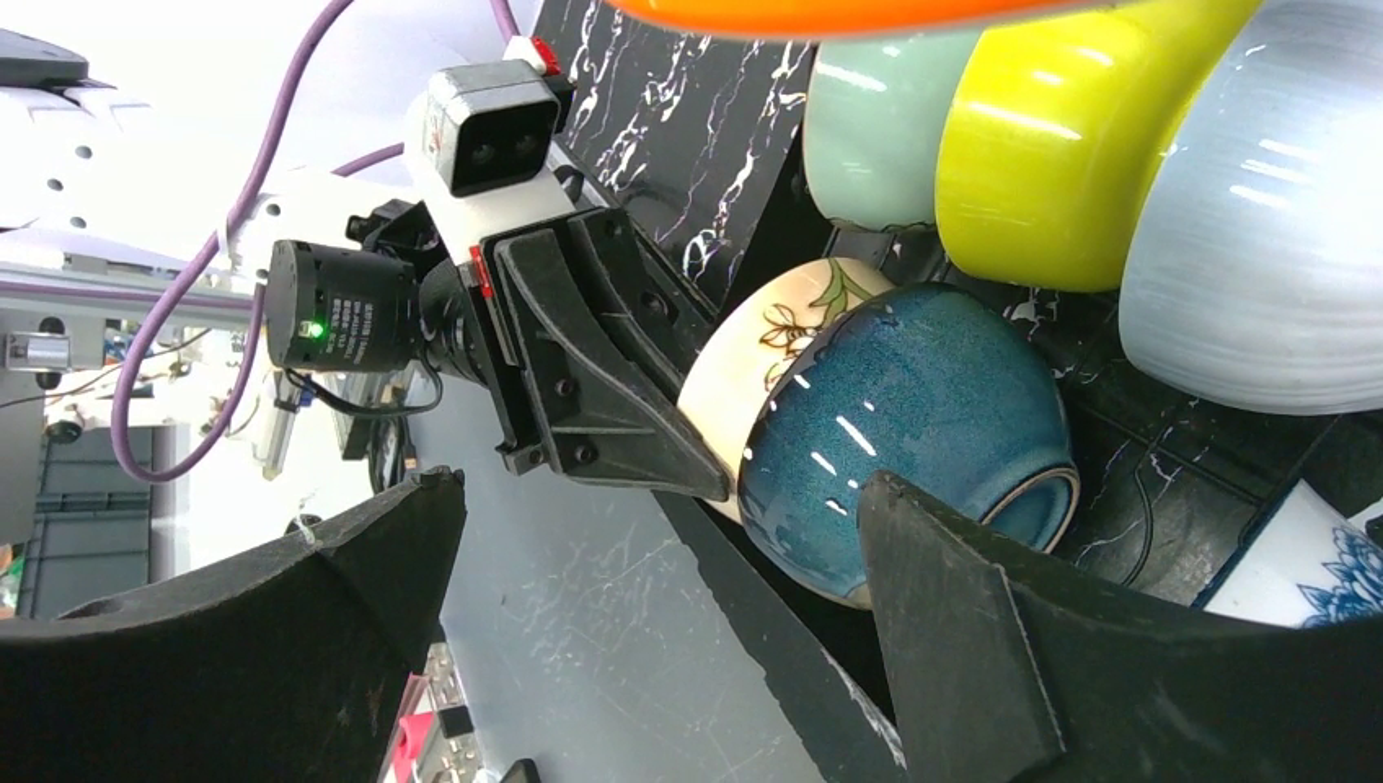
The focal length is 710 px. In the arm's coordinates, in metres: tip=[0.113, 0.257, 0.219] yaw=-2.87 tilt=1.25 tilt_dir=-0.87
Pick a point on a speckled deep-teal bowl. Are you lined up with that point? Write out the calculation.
Speckled deep-teal bowl: pixel (897, 433)
Where the gripper would land, going straight down: (1077, 494)
Error right in the image ≈ -0.001 m
Error up in the image ≈ 0.016 m
Image right, in the arm's axes = (cos(yaw), sin(yaw)) = (cos(-2.87), sin(-2.87)) = (-0.963, -0.268)
Image up, in the arm's axes = (-sin(yaw), cos(yaw)) = (0.268, -0.963)
Move = error right × image right + error up × image up = -0.001 × (-0.963, -0.268) + 0.016 × (0.268, -0.963) = (0.005, -0.015) m
Goal = tip + move = (0.113, 0.257) + (0.005, -0.015) = (0.118, 0.242) m
Distance to move = √(0.005² + (-0.015)²) = 0.016 m
Lined up (within 0.02 m)? 0.016 < 0.02, so yes
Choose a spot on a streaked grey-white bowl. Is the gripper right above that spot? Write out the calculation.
Streaked grey-white bowl: pixel (1256, 276)
Where the gripper would land, going straight down: (1077, 494)
Error right in the image ≈ 0.088 m
Error up in the image ≈ 0.040 m
Image right, in the arm's axes = (cos(yaw), sin(yaw)) = (cos(-2.87), sin(-2.87)) = (-0.963, -0.268)
Image up, in the arm's axes = (-sin(yaw), cos(yaw)) = (0.268, -0.963)
Move = error right × image right + error up × image up = 0.088 × (-0.963, -0.268) + 0.040 × (0.268, -0.963) = (-0.074, -0.062) m
Goal = tip + move = (0.113, 0.257) + (-0.074, -0.062) = (0.039, 0.195) m
Distance to move = √((-0.074)² + (-0.062)²) = 0.097 m
Lined up (within 0.02 m)? 0.097 ≥ 0.02, so no
